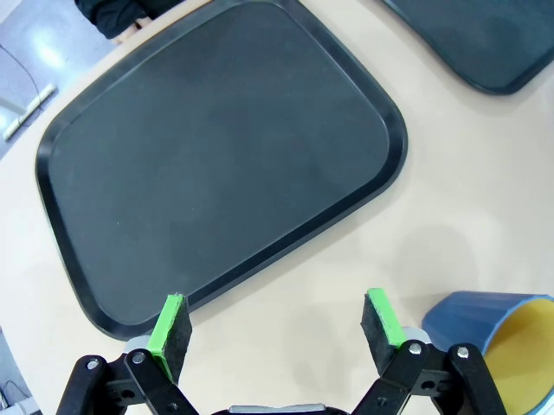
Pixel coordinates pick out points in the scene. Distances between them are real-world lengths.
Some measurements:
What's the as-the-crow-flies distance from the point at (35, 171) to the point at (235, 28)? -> about 10.8 inches
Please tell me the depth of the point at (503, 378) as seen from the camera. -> about 6.2 inches
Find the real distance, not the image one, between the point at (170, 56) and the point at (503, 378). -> about 16.3 inches
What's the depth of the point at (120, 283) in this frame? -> about 10.4 inches
